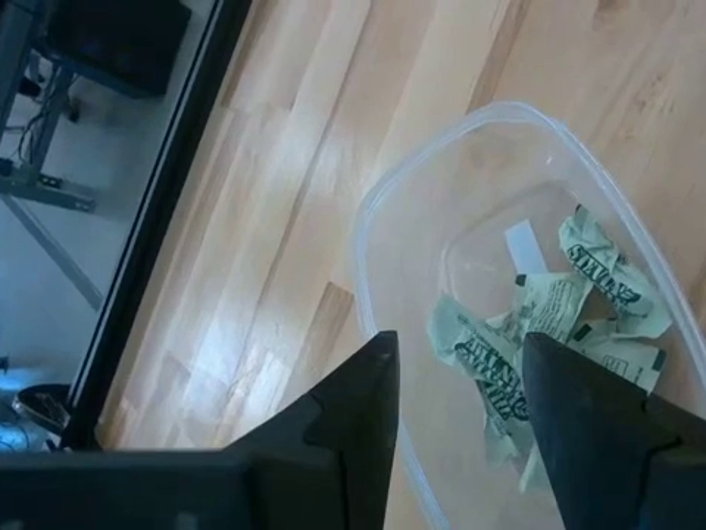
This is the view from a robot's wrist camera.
In the wrist camera view, aligning the jaws with the small bin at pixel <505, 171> takes a move of 1.1 in to the right and 1.0 in up.
Compared with the jaws, the green-and-white packet at pixel <593, 252> is off to the right.
From the lens, the green-and-white packet at pixel <593, 252> is about 6.4 in away.
Counting only the direction the gripper points, the small bin is ahead of the jaw tips by 4.4 in.
The up/down offset of the green-and-white packet at pixel <593, 252> from the tool axis, in the tool frame, is 0.2 in up.
